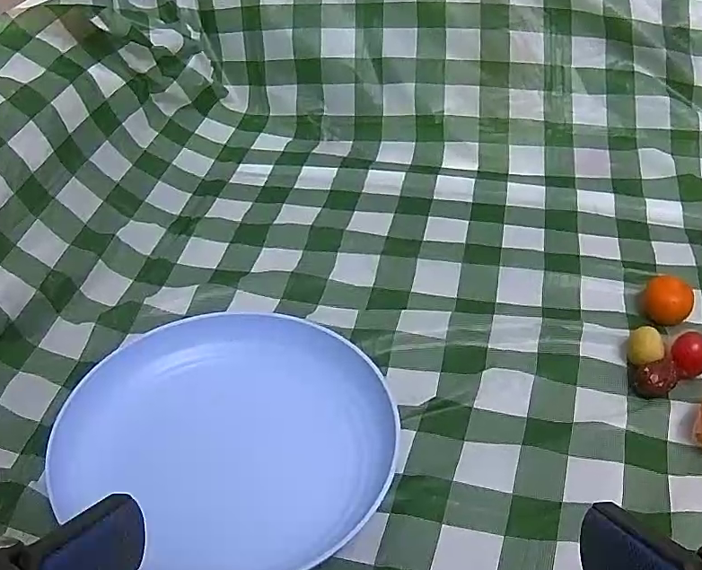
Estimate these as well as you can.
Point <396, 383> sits 40.6 cm from the camera.
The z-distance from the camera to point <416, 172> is 59.6 cm.
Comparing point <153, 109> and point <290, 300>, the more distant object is point <153, 109>.
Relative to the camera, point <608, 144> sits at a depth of 58.0 cm.
